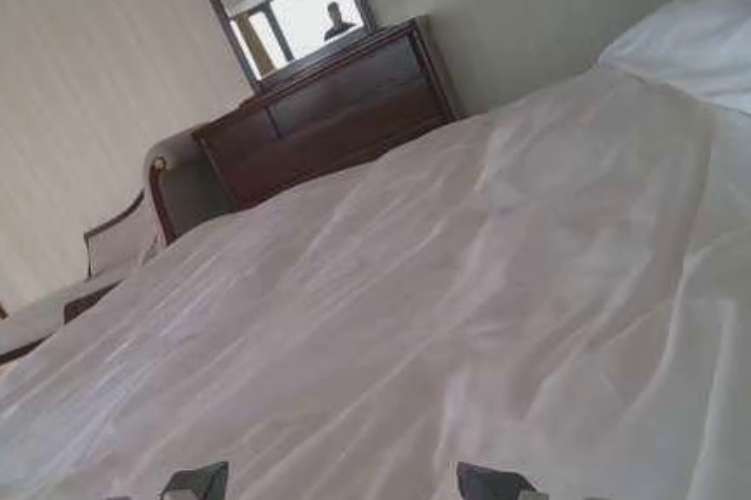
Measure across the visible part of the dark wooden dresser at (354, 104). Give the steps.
Actual span ~ 113.9 cm
Edge pixels: (214, 172), (435, 66)
Apparent span = sqrt((435 - 214)**2 + (172 - 66)**2) = 245 px
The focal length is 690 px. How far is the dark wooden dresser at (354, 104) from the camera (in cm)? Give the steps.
Depth = focal length * actual span / apparent span = 690 * 113.9 / 245 = 320.8 cm
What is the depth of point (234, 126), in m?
3.200
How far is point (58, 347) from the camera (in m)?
1.182
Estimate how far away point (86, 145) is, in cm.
393.1
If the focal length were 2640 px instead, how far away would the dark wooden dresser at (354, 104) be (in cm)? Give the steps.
Depth = focal length * actual span / apparent span = 2640 * 113.9 / 245 = 1227.3 cm
